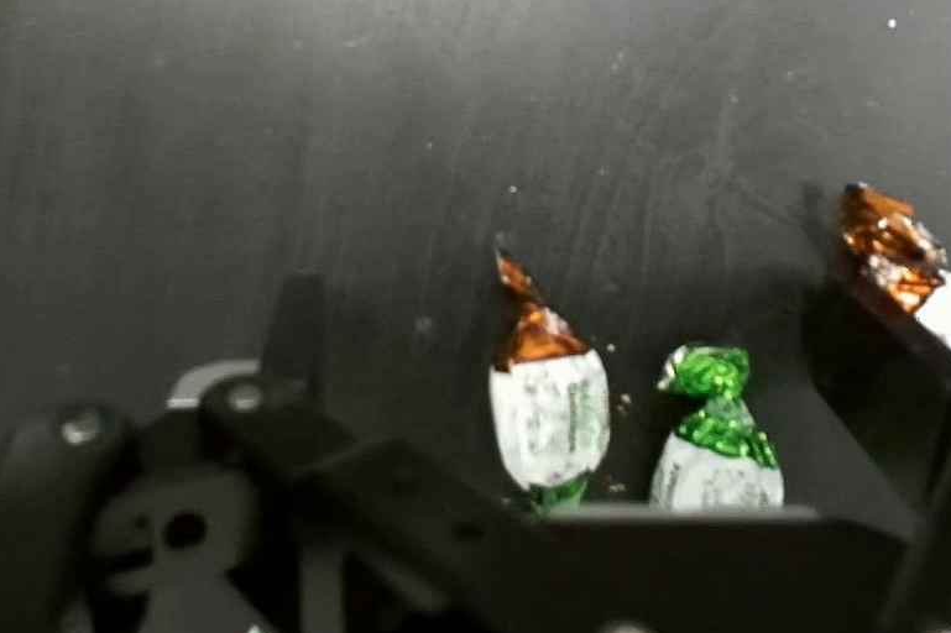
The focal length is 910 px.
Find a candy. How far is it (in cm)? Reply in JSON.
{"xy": [548, 373], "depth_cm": 15.7}
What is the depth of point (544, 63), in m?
0.167
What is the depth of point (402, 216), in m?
0.172
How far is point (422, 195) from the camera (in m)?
0.172
